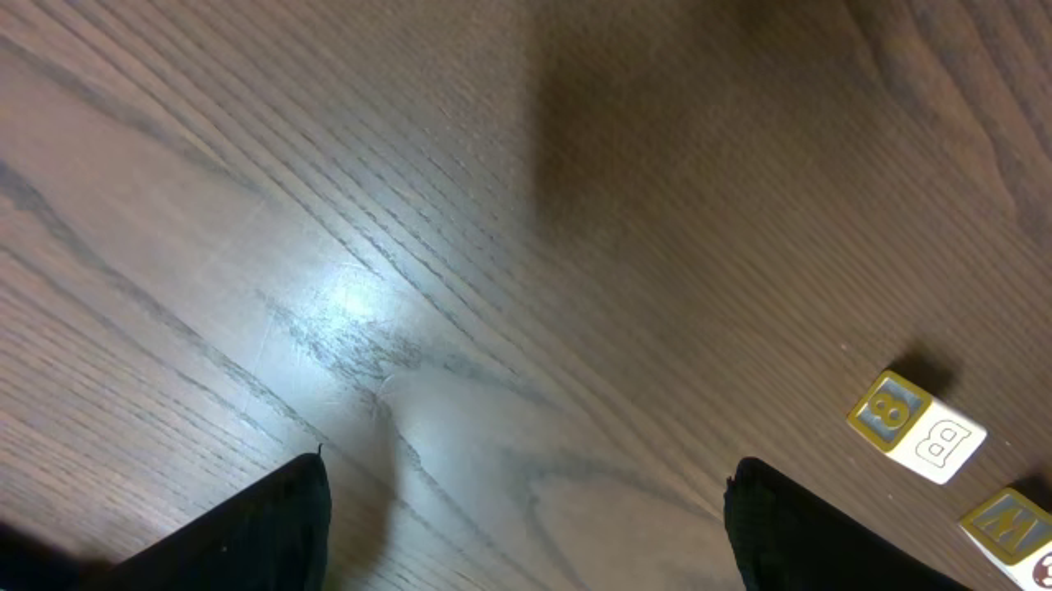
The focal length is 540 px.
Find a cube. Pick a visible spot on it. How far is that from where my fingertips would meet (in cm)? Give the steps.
Where the fingertips would meet: at (524, 485), depth ≈ 9.5 cm
Cube: at (926, 435), depth ≈ 20.9 cm
Forward = object depth − fingertip depth = 20.9 − 9.5 = 11.4 cm
Right of the fingertips ≈ 15.8 cm
Down from the fingertips ≈ 2.1 cm
Straight-line distance = √(forward² + right² + down²) = √(11.4² + 15.8² + 2.1²) = 19.6 cm
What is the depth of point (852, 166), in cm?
21.0
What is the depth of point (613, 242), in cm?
21.4
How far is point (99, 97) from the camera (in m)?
0.19
